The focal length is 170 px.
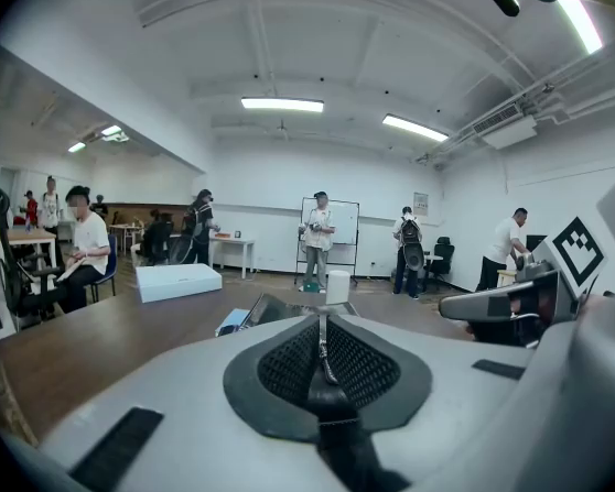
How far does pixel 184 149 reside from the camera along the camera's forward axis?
2.426m

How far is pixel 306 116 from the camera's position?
9.067 ft

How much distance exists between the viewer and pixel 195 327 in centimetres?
39.6

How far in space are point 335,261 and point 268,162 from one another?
8.940 ft

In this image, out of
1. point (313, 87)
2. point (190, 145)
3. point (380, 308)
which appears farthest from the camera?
point (190, 145)

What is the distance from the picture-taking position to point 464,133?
79.49 inches

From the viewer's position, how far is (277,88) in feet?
7.022

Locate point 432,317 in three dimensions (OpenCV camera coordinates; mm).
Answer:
(468, 283, 512)

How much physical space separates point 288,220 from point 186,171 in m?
2.736

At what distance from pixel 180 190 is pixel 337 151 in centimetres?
382.3

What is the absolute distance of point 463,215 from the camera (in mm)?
2799

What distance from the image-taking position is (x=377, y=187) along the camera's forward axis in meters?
3.506

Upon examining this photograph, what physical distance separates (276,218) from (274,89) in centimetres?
251.5

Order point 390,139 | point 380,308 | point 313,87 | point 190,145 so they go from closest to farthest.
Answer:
1. point 380,308
2. point 313,87
3. point 190,145
4. point 390,139

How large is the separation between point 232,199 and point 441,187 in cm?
531.4

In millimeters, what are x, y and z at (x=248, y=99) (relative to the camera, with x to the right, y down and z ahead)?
(-911, -2117, 1863)

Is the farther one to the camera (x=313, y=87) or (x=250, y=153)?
(x=250, y=153)

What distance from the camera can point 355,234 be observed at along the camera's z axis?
3.462m

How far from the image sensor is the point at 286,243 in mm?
3691

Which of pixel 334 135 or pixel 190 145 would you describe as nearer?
pixel 190 145

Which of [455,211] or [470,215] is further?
[455,211]

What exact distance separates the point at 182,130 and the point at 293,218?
2.810 metres

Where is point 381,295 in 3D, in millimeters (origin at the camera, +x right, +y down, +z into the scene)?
(368, 253, 770)
